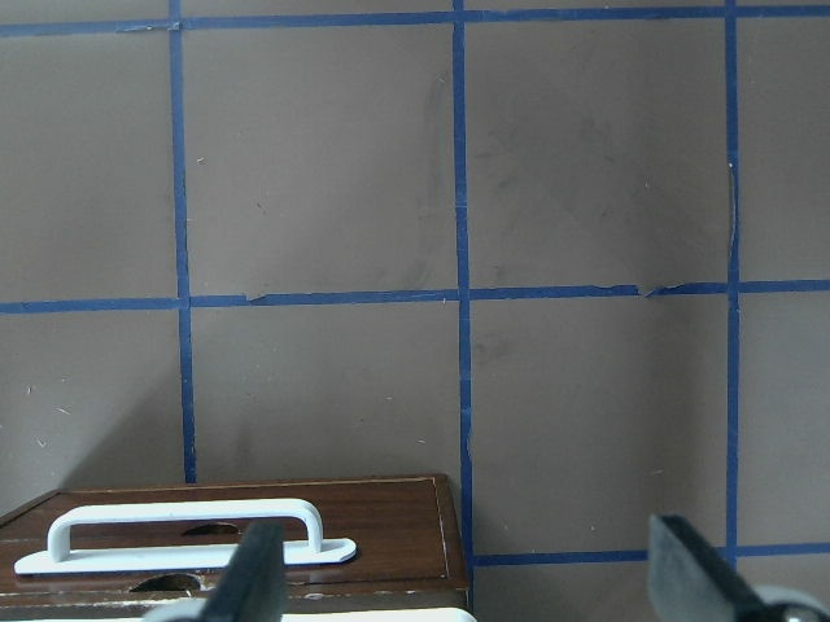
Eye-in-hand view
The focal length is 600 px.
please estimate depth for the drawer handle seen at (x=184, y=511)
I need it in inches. 14.5 in.
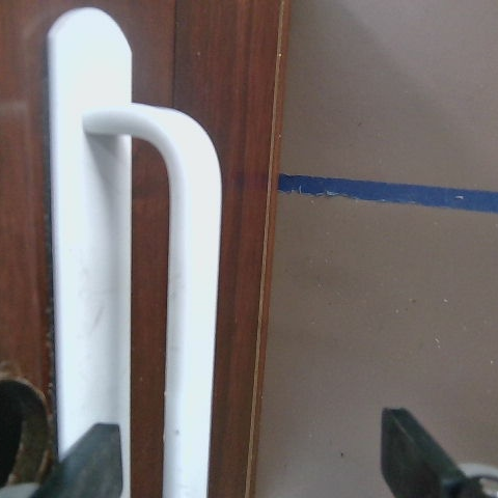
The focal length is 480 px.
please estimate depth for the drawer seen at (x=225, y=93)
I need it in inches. 7.6 in.
